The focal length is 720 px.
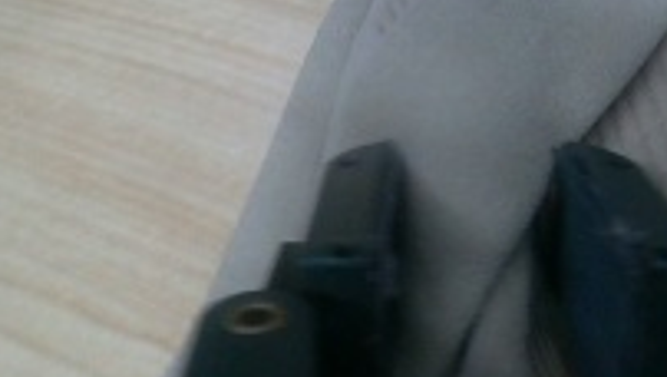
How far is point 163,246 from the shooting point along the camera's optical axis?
0.463 ft

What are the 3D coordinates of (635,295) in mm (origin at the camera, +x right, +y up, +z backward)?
(28, -10, -65)

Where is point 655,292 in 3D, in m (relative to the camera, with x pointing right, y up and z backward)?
(0.030, -0.010, -0.064)

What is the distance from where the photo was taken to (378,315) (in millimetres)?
71

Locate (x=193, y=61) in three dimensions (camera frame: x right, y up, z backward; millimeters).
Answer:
(-30, 28, -158)

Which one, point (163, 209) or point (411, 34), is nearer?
point (411, 34)

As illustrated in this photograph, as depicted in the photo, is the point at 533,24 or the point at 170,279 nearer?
the point at 533,24

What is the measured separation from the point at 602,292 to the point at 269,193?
6.4cm

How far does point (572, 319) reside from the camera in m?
0.08

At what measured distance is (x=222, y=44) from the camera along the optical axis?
15.7cm

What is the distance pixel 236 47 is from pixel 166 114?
2.0 cm

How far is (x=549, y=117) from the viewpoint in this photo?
0.300ft

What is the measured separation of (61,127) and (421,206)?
0.10 metres

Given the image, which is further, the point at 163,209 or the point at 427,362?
the point at 163,209

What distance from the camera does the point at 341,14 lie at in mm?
136

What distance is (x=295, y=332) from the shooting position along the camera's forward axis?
67 mm

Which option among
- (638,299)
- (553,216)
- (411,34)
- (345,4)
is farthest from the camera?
(345,4)

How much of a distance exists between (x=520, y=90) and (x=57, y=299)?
0.10 metres

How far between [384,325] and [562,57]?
4.5cm

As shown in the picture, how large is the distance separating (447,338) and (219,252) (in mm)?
60

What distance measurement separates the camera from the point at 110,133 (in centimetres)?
15.7

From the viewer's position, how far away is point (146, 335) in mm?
134

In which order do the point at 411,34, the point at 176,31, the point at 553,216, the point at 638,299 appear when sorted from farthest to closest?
1. the point at 176,31
2. the point at 411,34
3. the point at 553,216
4. the point at 638,299
